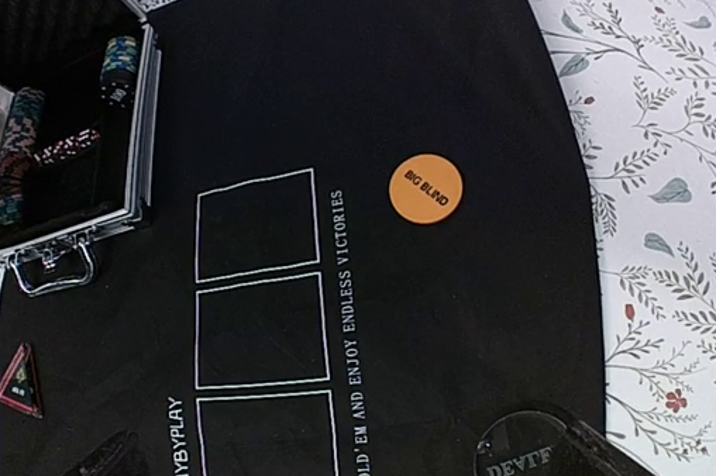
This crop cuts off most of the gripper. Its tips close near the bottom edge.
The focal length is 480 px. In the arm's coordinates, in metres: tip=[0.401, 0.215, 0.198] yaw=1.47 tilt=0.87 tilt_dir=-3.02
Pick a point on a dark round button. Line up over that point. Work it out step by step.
Dark round button: at (515, 447)
Where the gripper would land: (432, 424)
Gap right in the image ≈ 0.048 m
Gap up in the image ≈ -0.017 m
Image right, in the arm's axes = (cos(yaw), sin(yaw)) = (cos(1.47), sin(1.47)) = (0.101, 0.995)
Image up, in the arm's axes = (-sin(yaw), cos(yaw)) = (-0.995, 0.101)
Move = gap right · image right + gap up · image up = 0.048 · (0.101, 0.995) + (-0.017) · (-0.995, 0.101) = (0.022, 0.046) m
New position = tip + move = (0.401, 0.215) + (0.022, 0.046) = (0.423, 0.261) m
Distance to move = √(0.022² + 0.046²) = 0.051 m
Lined up before the move (within 0.02 m)? 0.051 ≥ 0.02, so no
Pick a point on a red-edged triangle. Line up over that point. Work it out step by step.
Red-edged triangle: at (17, 390)
Where the gripper would land: (432, 424)
Gap right in the image ≈ -0.354 m
Gap up in the image ≈ 0.006 m
Image right, in the arm's axes = (cos(yaw), sin(yaw)) = (cos(1.47), sin(1.47)) = (0.101, 0.995)
Image up, in the arm's axes = (-sin(yaw), cos(yaw)) = (-0.995, 0.101)
Move = gap right · image right + gap up · image up = -0.354 · (0.101, 0.995) + 0.006 · (-0.995, 0.101) = (-0.042, -0.352) m
New position = tip + move = (0.401, 0.215) + (-0.042, -0.352) = (0.359, -0.137) m
Distance to move = √((-0.042)² + (-0.352)²) = 0.354 m
Lined up before the move (within 0.02 m)? 0.354 ≥ 0.02, so no
